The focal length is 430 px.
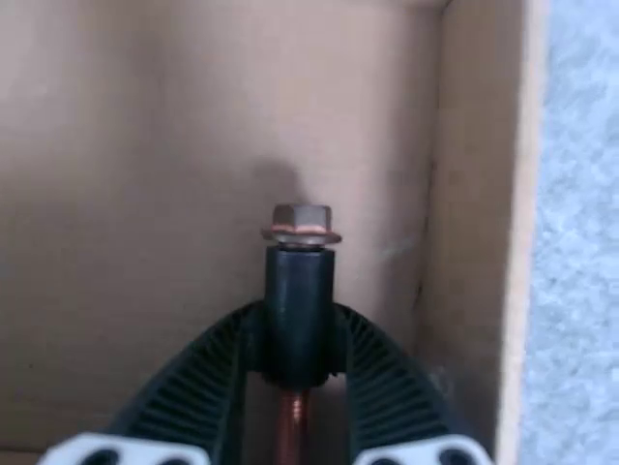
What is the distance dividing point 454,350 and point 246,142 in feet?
0.290

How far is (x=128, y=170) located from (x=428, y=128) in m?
0.098

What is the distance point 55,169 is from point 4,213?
0.020 m

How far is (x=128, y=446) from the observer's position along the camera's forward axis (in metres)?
0.069

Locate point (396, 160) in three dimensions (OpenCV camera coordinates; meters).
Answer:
(0.025, -0.024, 0.145)

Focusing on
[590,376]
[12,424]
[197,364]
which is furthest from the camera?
[590,376]

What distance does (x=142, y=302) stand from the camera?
0.132m

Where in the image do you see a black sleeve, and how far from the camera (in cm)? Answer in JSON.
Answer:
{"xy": [299, 291], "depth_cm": 10.9}

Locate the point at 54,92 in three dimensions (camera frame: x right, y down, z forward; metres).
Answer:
(-0.083, -0.044, 0.136)

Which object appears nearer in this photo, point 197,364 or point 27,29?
point 197,364

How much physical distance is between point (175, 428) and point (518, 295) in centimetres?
7.3

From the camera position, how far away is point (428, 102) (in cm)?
14.9

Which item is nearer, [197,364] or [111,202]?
[197,364]

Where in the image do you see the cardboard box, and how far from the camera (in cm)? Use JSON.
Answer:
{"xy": [473, 194], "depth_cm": 11.5}

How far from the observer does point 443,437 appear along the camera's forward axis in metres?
0.078

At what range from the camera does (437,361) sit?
125mm

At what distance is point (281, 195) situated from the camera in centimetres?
14.0

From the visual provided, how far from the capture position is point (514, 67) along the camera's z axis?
102mm

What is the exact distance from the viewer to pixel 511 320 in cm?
9.4
